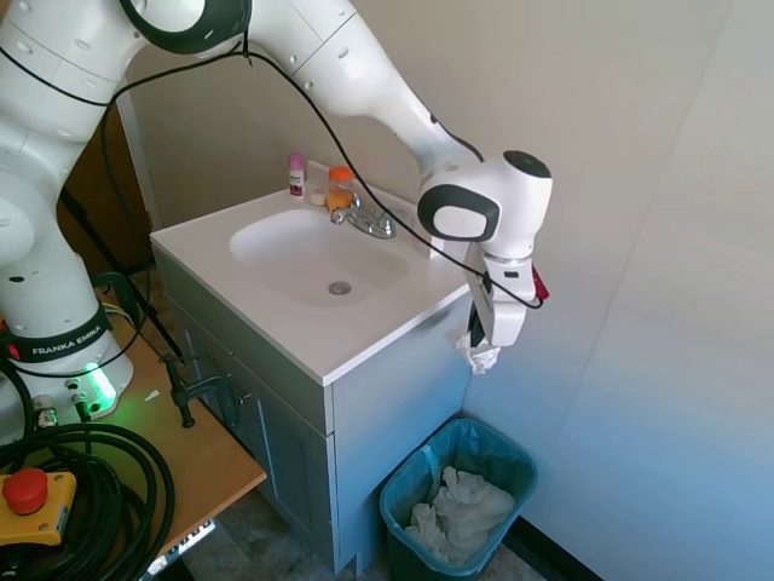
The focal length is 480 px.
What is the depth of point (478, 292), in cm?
75.6
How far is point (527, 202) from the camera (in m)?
0.614
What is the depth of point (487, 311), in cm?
70.7
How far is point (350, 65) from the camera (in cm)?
51.7
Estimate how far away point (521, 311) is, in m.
0.668
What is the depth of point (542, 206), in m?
0.625
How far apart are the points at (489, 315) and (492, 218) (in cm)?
15.4
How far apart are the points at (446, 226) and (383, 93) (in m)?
0.183
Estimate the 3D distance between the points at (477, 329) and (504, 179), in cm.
27.8
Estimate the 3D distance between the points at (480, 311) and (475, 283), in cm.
5.3
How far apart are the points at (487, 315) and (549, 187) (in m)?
0.203
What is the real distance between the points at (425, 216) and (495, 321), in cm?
17.8
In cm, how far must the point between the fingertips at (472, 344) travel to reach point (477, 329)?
5.4
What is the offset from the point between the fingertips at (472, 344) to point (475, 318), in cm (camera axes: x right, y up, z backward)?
-0.3, 4.8, 5.0
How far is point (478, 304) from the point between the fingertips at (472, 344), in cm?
11.1
